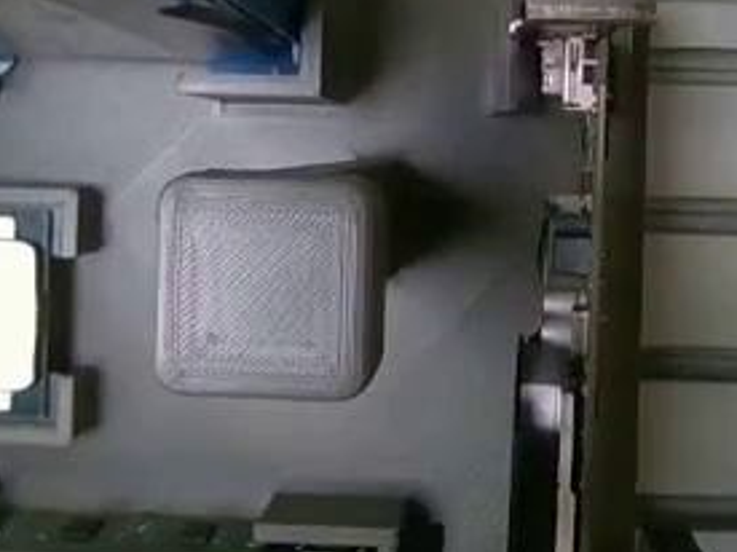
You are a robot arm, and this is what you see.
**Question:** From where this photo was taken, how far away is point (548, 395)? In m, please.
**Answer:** Looking through the camera, point (548, 395) is about 0.201 metres away.

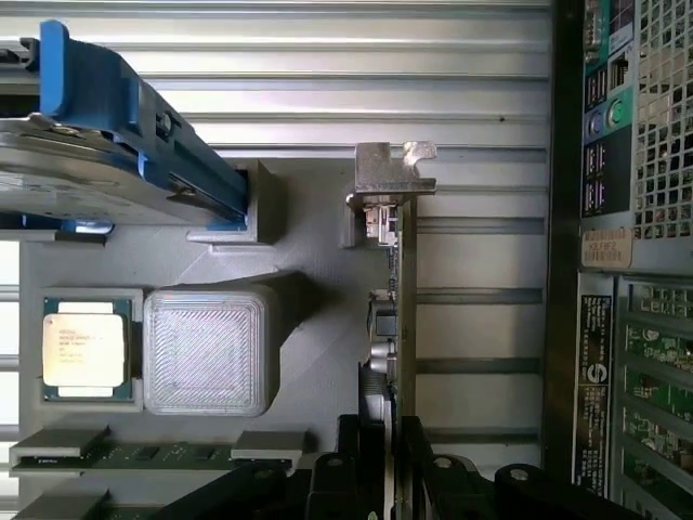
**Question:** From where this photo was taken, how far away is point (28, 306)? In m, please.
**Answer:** Looking through the camera, point (28, 306) is about 0.227 metres away.

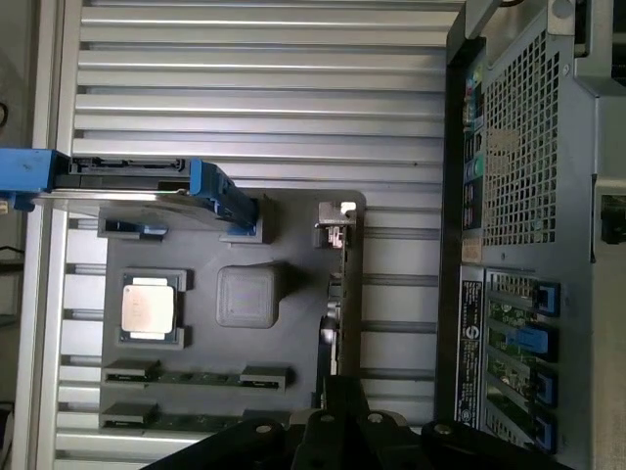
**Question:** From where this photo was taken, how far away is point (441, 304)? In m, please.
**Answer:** Looking through the camera, point (441, 304) is about 0.305 metres away.

